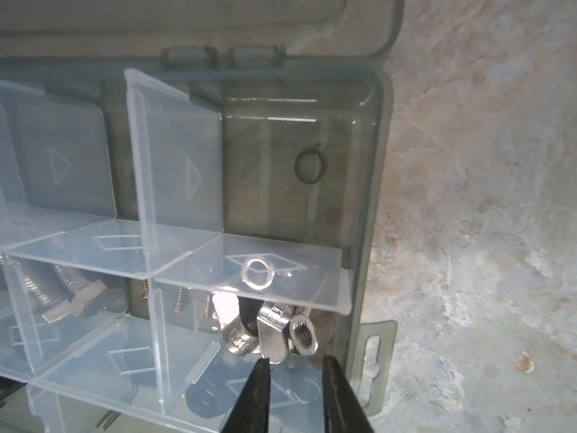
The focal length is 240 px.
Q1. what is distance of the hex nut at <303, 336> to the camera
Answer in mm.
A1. ~116 millimeters

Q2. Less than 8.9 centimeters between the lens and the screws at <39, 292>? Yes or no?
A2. no

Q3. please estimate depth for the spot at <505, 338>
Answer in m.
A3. ~0.116 meters

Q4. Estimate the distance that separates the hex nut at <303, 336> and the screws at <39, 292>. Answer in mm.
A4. ~129 millimeters

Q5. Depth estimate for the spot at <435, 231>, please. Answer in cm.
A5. ~11.6 centimeters

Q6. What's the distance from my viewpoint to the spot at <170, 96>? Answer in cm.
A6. ~9.1 centimeters

